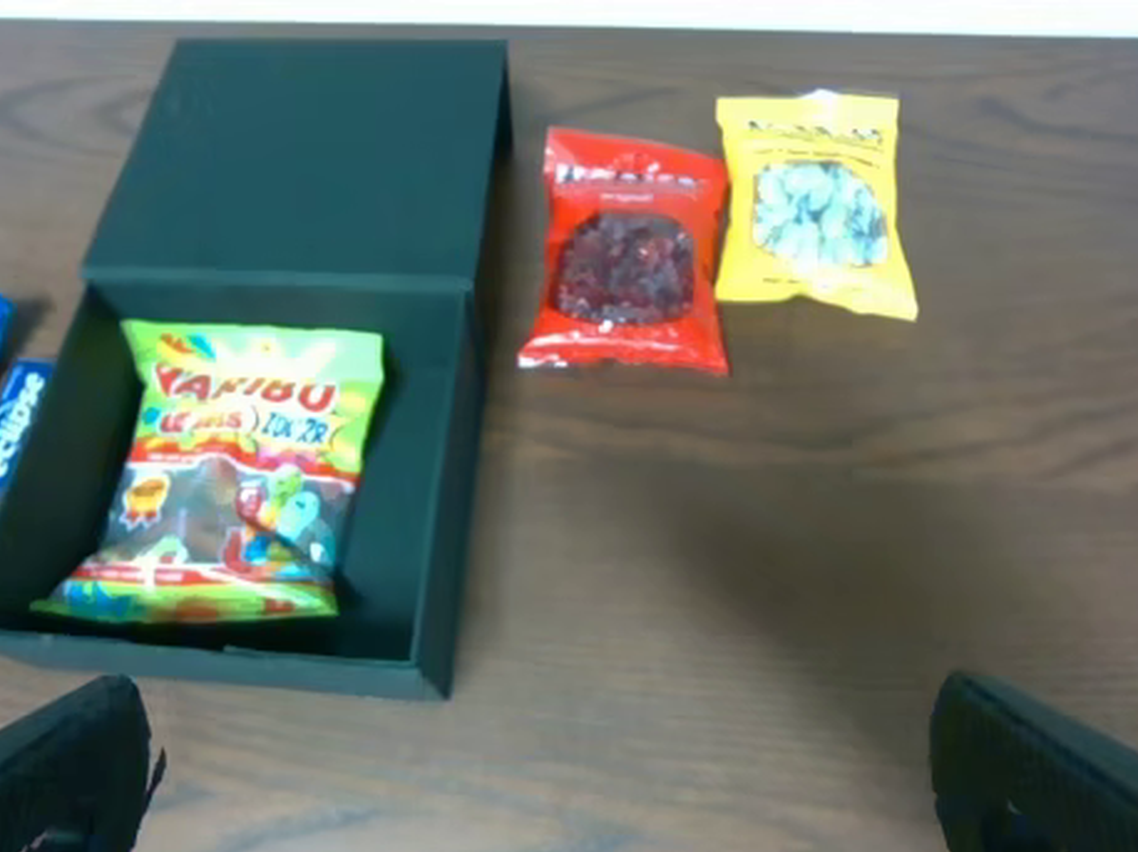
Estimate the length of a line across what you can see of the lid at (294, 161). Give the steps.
Real size ≈ 19.9 cm
Opposite edges: (130, 157), (491, 167)
Size in the image = √((491 - 130)² + (167 - 157)²) = 361 px
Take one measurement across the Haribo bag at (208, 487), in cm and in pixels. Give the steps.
Real size ≈ 15.6 cm
Opposite edges: (181, 621), (241, 327)
Size in the image = √((241 - 181)² + (621 - 327)²) = 300 px
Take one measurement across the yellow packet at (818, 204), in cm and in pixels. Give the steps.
Real size ≈ 9.7 cm
Opposite edges: (731, 204), (895, 204)
Size in the image = 895 - 731 = 164 px
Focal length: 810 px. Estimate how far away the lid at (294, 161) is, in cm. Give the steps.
Depth = focal length · real size / size in the image = 810 · 19.9 / 361 = 44.7 cm
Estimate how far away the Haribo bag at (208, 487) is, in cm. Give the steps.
Depth = focal length · real size / size in the image = 810 · 15.6 / 300 = 42.1 cm
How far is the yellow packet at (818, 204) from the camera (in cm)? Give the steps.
Depth = focal length · real size / size in the image = 810 · 9.7 / 164 = 47.9 cm
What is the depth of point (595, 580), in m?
0.405
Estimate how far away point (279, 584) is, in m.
0.377
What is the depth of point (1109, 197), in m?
0.496
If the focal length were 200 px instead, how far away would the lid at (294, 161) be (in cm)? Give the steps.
Depth = focal length · real size / size in the image = 200 · 19.9 / 361 = 11.0 cm
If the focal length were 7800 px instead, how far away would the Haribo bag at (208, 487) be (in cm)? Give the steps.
Depth = focal length · real size / size in the image = 7800 · 15.6 / 300 = 405.6 cm
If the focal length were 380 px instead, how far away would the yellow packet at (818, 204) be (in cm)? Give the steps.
Depth = focal length · real size / size in the image = 380 · 9.7 / 164 = 22.5 cm
